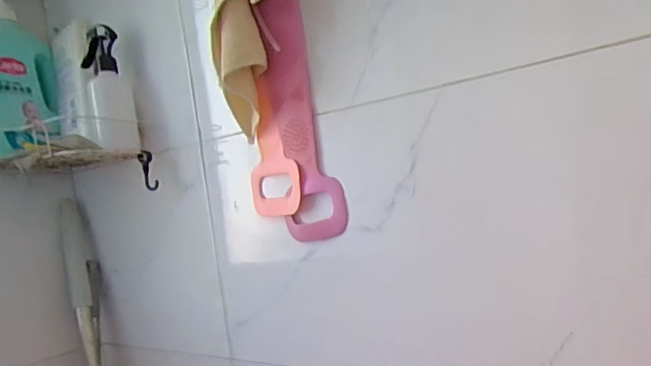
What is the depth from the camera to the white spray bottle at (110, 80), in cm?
64.3
